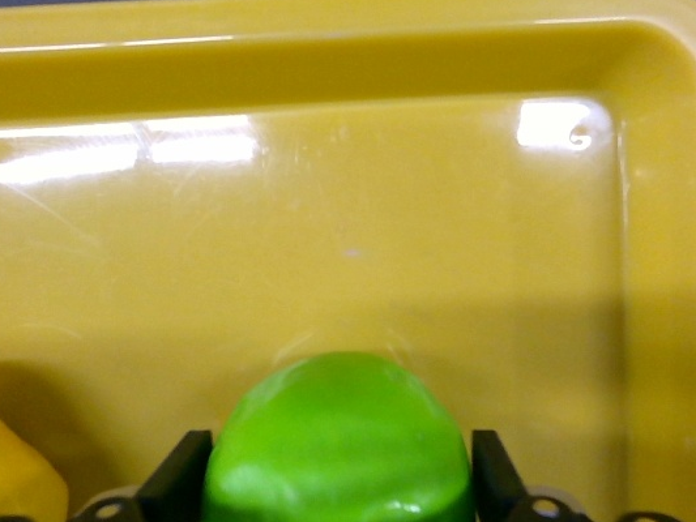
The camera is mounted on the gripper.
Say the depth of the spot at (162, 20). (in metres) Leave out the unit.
0.151
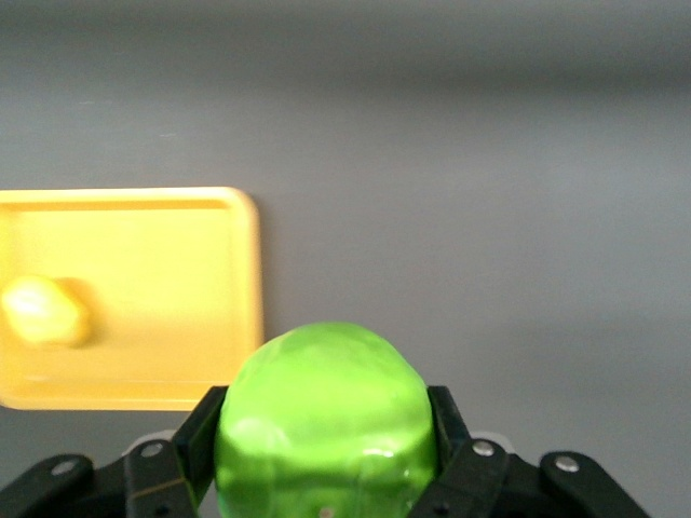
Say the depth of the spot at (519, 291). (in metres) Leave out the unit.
0.499
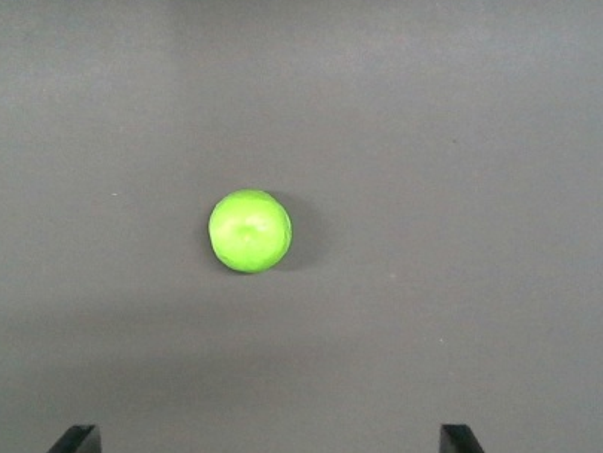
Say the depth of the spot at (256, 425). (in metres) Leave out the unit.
0.617
